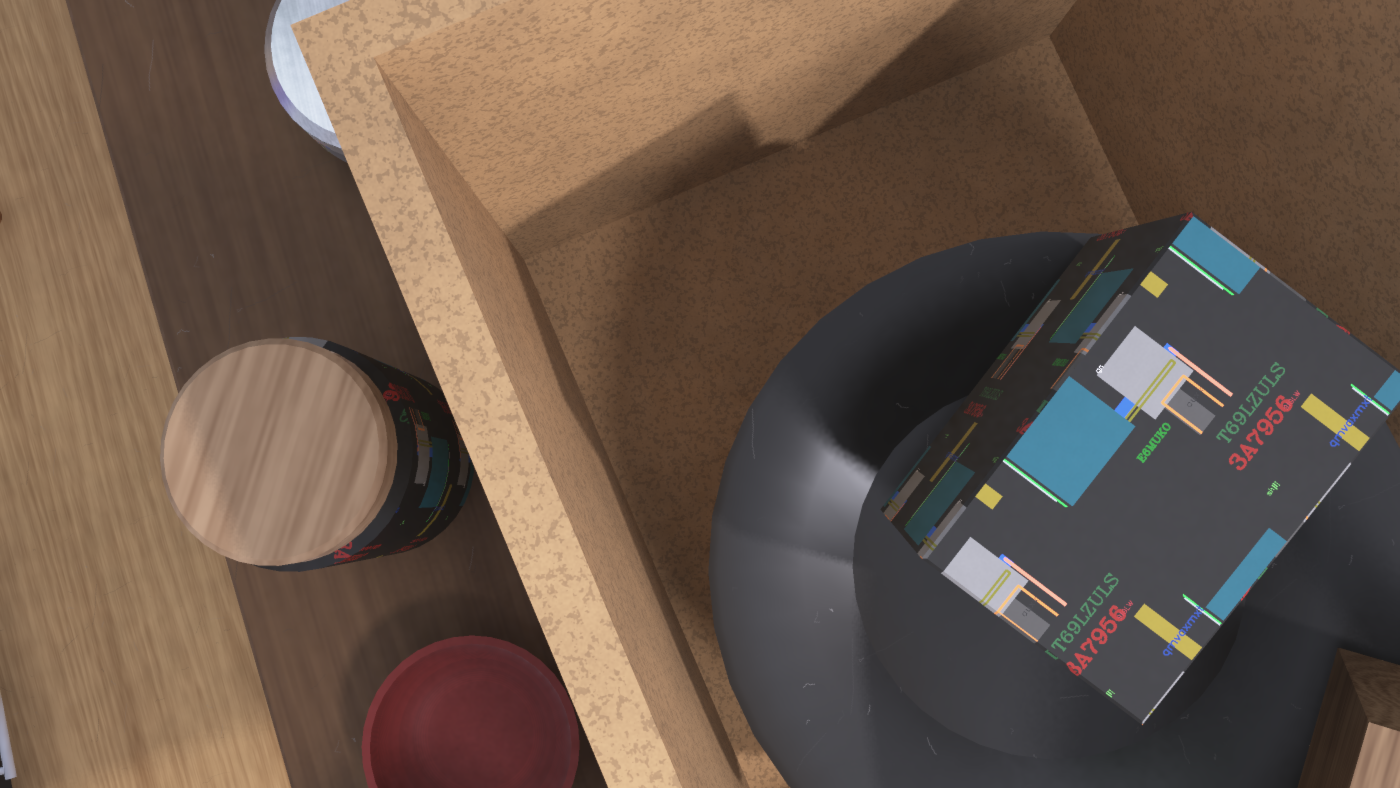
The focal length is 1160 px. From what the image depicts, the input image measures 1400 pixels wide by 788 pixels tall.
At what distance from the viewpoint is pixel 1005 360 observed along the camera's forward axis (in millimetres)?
328

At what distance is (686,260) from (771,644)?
167mm

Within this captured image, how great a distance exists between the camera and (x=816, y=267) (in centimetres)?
46.7

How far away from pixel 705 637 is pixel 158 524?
3.618ft

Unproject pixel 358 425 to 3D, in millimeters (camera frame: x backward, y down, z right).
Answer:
(-339, 9, -99)

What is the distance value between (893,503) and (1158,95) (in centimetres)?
19.1

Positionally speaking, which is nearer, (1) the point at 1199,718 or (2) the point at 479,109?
(2) the point at 479,109

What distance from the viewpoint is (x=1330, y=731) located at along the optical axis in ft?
1.001

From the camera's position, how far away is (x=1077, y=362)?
0.871 feet

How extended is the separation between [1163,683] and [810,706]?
0.127 m

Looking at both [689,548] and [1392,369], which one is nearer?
[1392,369]

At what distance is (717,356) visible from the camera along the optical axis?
464mm

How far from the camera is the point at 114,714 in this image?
133.7 centimetres

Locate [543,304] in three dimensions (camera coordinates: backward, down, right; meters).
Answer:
(-0.466, -0.036, -0.063)

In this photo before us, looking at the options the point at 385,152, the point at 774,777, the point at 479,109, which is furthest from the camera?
the point at 774,777

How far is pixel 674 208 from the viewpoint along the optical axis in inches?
18.47

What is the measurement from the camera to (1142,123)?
0.432 meters

